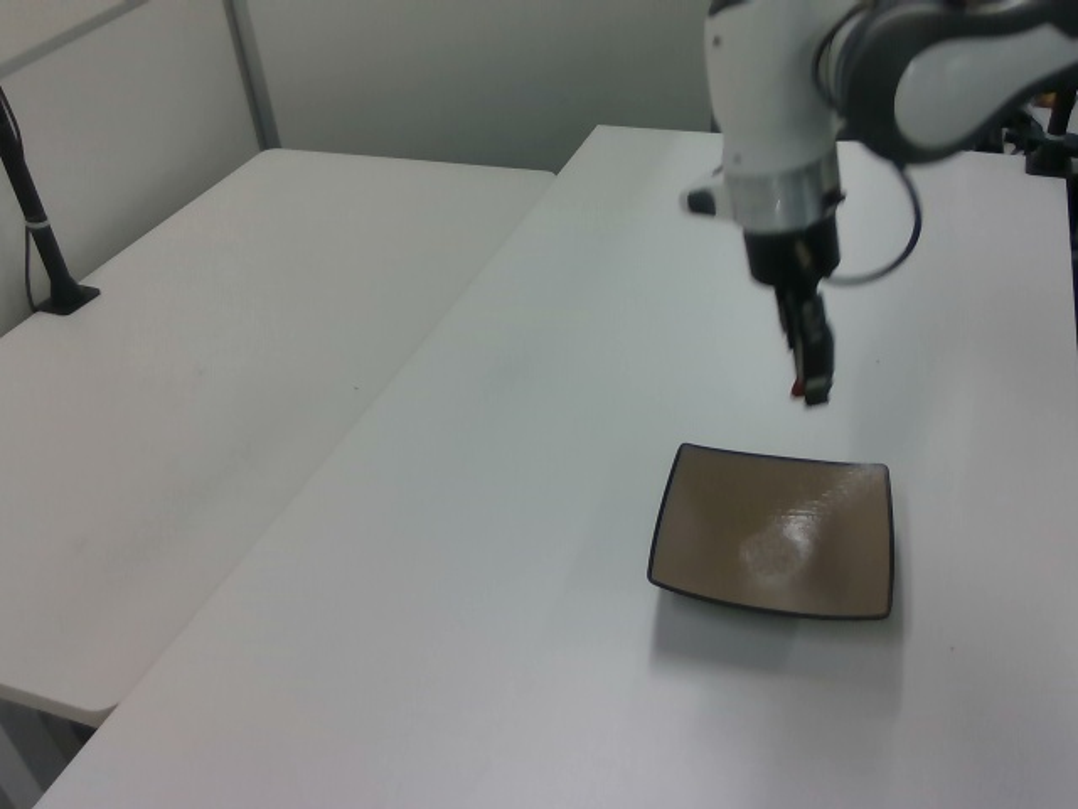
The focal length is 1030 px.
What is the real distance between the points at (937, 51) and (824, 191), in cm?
15.4
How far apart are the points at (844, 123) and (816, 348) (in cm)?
17.6
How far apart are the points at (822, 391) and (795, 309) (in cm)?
9.4
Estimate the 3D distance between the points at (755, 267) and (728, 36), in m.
0.192
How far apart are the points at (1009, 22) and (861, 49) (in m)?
0.091
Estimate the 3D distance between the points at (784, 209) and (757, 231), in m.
0.050
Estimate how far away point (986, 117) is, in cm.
67.8
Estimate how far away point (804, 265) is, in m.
0.824
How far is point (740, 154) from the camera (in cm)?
78.7
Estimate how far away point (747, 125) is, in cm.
76.6
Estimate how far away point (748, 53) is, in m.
0.735
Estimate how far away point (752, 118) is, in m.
0.760
